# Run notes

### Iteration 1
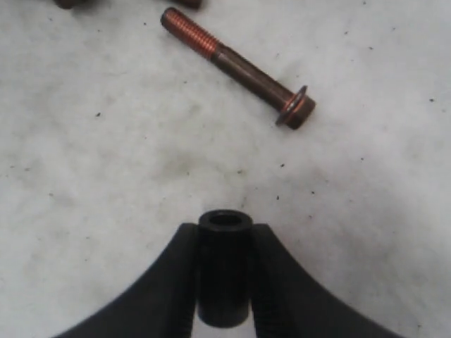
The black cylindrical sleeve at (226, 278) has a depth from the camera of 11cm.

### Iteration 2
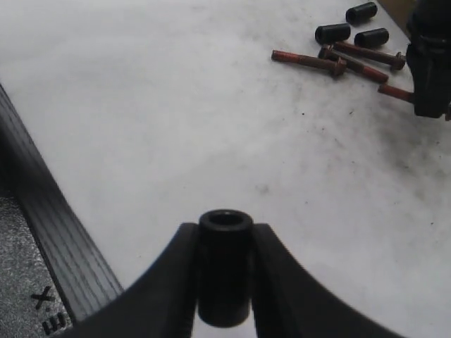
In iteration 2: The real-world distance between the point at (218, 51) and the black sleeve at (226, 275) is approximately 29cm.

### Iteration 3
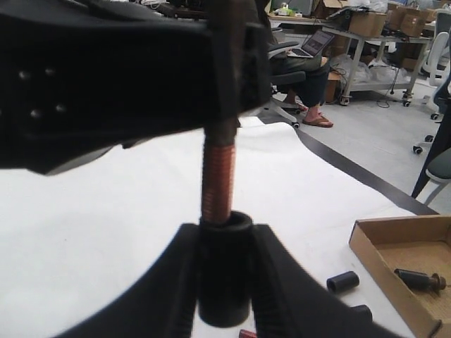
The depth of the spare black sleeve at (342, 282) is 39cm.

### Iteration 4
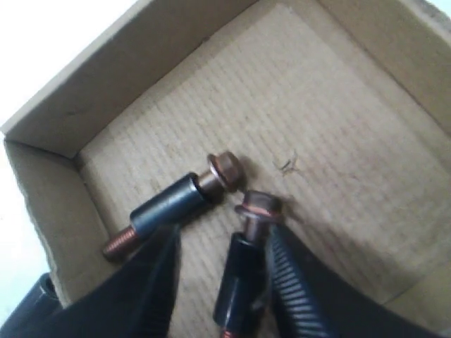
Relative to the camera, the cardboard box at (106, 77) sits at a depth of 16cm.
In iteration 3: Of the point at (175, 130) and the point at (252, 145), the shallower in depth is the point at (175, 130).
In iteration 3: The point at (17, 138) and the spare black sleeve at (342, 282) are 37cm apart.
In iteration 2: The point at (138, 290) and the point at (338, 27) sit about 37cm from each other.
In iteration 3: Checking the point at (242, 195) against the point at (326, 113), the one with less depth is the point at (242, 195).
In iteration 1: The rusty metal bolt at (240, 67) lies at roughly 15cm from the camera.
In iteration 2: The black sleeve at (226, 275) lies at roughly 11cm from the camera.
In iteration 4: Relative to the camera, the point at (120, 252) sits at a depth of 16cm.
